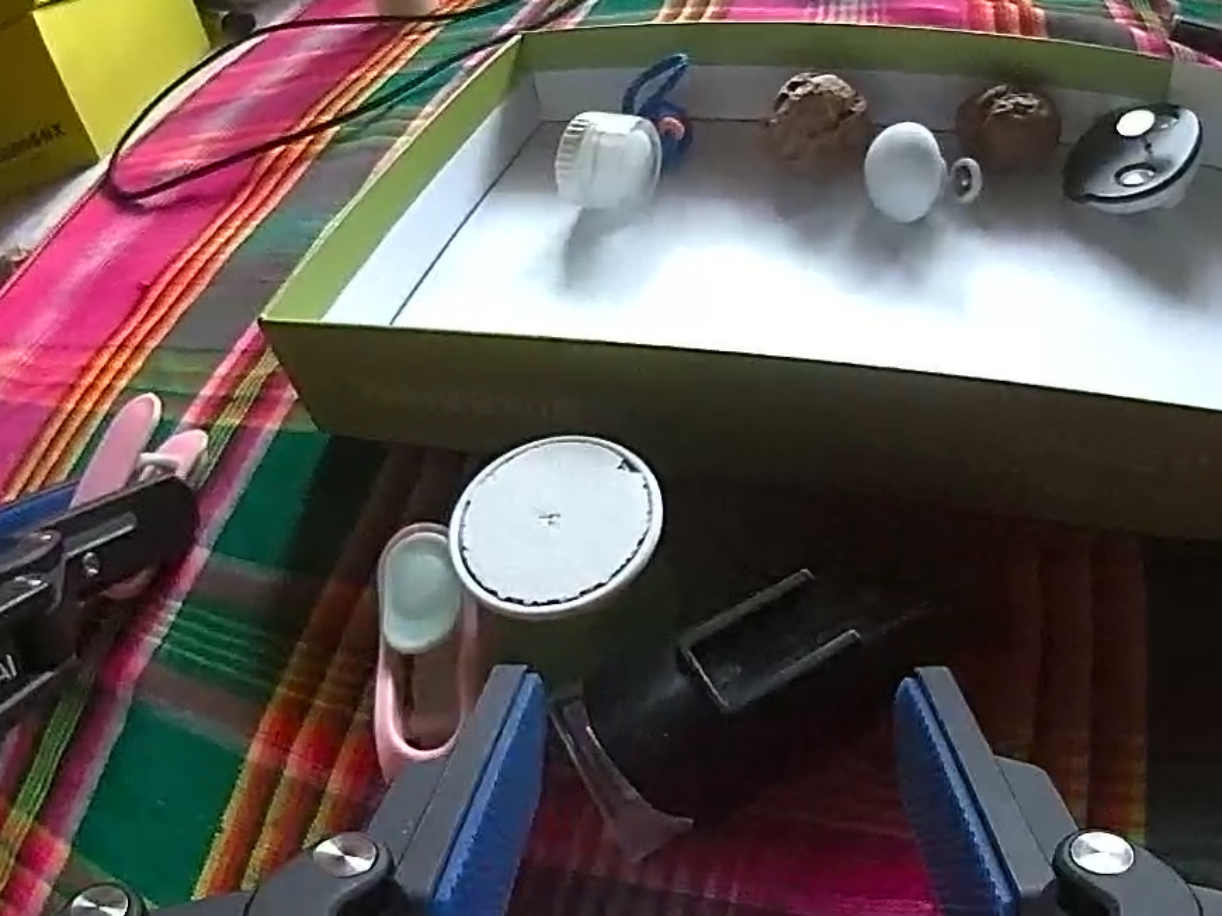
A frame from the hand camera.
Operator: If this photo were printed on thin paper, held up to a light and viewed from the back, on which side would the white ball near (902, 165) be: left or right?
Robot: left
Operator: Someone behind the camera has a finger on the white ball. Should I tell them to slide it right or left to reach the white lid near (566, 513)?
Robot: left
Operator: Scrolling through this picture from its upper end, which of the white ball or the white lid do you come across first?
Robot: the white ball
